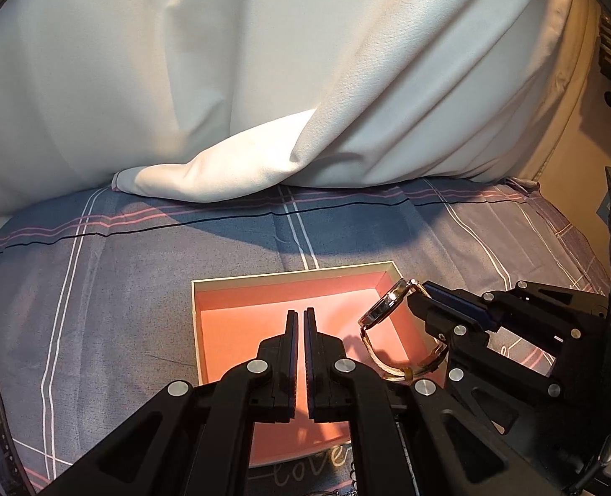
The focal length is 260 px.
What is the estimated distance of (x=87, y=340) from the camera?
180mm

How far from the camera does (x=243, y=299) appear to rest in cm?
23.6

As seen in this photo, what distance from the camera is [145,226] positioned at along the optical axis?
292 millimetres

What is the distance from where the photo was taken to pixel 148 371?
0.589ft

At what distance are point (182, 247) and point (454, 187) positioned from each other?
53.3 centimetres

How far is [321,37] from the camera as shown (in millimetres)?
180

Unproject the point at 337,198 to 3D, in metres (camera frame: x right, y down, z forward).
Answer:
(0.048, -0.074, 0.381)

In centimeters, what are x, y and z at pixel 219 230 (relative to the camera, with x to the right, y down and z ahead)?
(-10.6, -2.2, 30.6)

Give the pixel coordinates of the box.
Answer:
(198, 303)

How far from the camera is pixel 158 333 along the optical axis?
0.206 m

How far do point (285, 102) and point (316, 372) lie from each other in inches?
10.17

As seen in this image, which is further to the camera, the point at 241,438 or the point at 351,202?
the point at 351,202

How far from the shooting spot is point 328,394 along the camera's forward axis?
72 mm

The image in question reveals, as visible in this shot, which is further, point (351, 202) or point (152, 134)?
point (351, 202)

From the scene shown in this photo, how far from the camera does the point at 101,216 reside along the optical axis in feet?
0.936

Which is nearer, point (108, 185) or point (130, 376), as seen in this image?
point (130, 376)

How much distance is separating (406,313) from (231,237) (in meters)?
0.216

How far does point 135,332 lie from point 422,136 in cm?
40.0
